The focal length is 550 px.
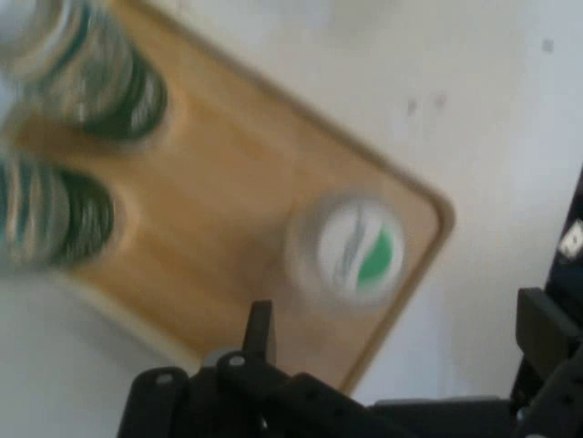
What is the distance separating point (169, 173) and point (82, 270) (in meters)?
0.094

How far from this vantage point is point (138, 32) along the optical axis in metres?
0.411

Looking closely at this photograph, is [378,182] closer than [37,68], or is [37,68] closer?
[37,68]

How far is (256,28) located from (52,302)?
0.816 ft

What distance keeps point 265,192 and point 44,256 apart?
157 millimetres

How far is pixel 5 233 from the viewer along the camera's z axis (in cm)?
27.8

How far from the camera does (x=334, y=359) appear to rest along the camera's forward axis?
1.301ft

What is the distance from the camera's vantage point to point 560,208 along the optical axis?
399 millimetres

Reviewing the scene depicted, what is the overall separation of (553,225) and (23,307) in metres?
0.386

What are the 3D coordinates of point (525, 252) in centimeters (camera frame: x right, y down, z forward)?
(16.7, 2.4, 39.8)

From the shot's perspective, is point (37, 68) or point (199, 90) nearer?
point (37, 68)

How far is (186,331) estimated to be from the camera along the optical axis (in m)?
0.400

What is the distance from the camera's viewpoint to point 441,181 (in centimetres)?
40.2

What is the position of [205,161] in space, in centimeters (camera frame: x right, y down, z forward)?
(-6.4, -4.2, 40.7)

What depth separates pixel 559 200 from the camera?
1.311 feet

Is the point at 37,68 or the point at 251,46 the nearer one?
the point at 37,68

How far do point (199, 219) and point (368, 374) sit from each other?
0.165 metres

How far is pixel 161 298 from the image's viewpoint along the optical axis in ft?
1.315

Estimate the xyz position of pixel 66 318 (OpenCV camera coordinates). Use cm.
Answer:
(-16.3, 7.2, 40.1)

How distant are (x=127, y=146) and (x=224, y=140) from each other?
6.9 centimetres

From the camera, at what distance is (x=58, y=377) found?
400mm
